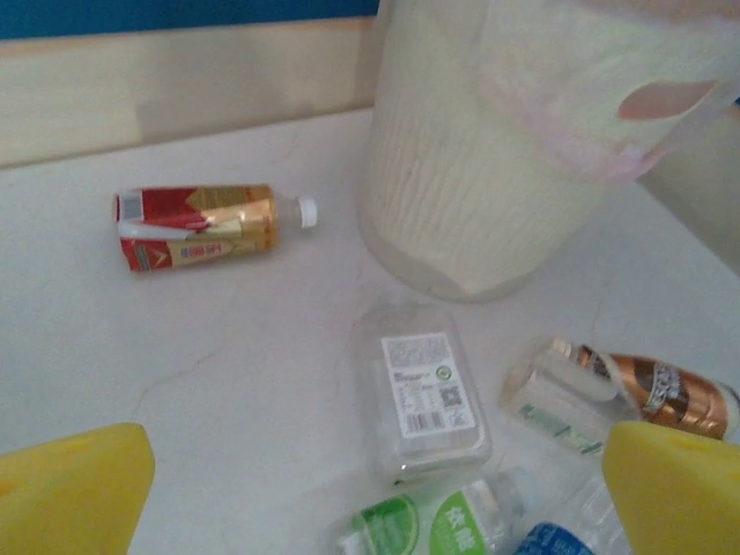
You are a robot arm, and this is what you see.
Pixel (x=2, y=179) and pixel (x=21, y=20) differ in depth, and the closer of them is pixel (x=21, y=20).
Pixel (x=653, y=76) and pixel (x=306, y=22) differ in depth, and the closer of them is pixel (x=653, y=76).
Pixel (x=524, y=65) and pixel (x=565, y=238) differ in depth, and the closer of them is pixel (x=524, y=65).
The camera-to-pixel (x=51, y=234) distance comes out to 43.5 centimetres.
